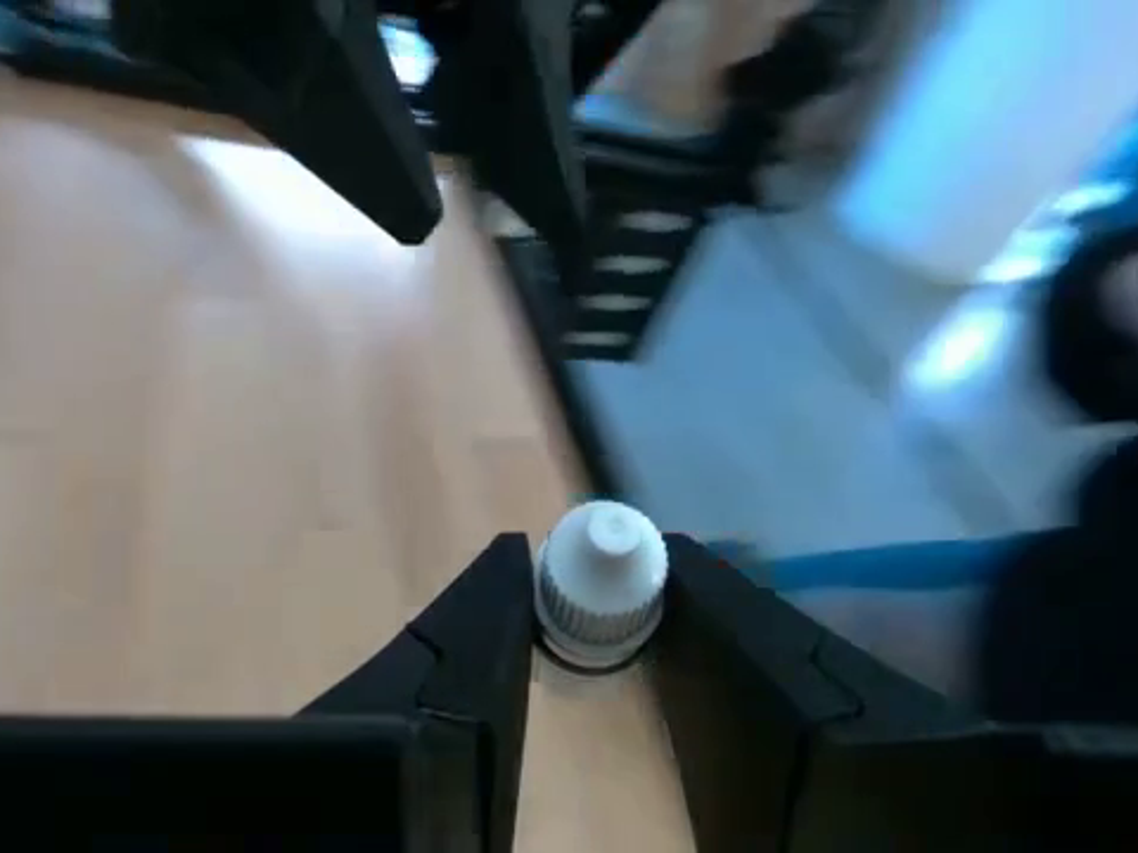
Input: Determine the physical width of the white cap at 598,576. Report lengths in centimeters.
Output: 1.5 centimeters
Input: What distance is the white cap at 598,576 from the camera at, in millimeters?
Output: 86 millimeters
